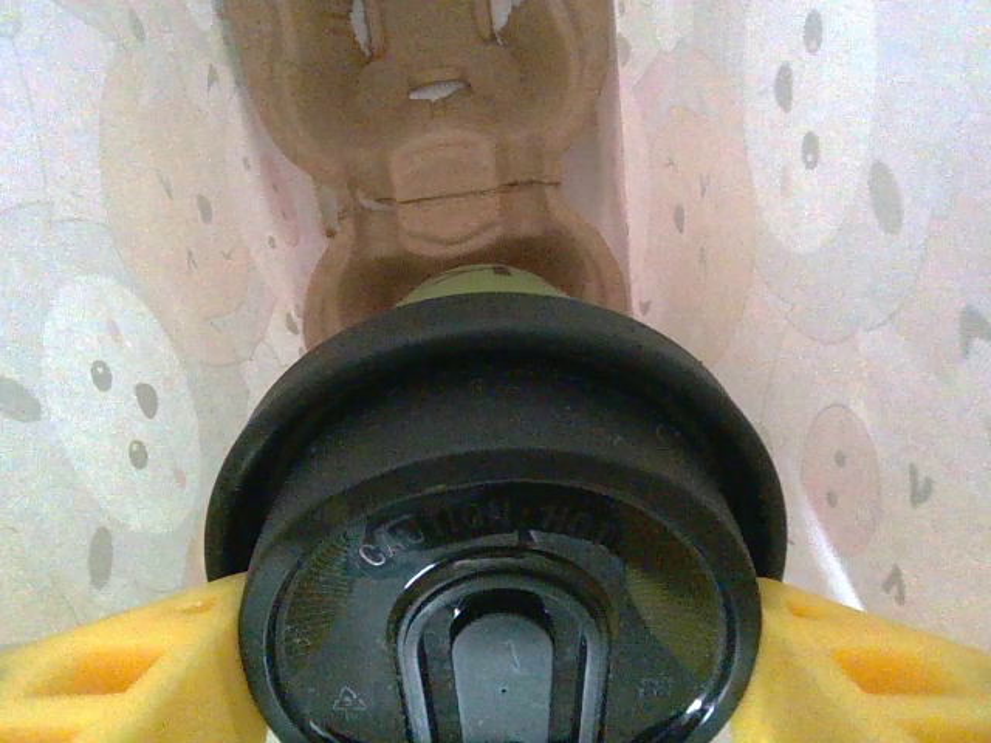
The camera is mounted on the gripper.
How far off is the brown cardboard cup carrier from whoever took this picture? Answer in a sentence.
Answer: The photo places the brown cardboard cup carrier at a depth of 194 mm.
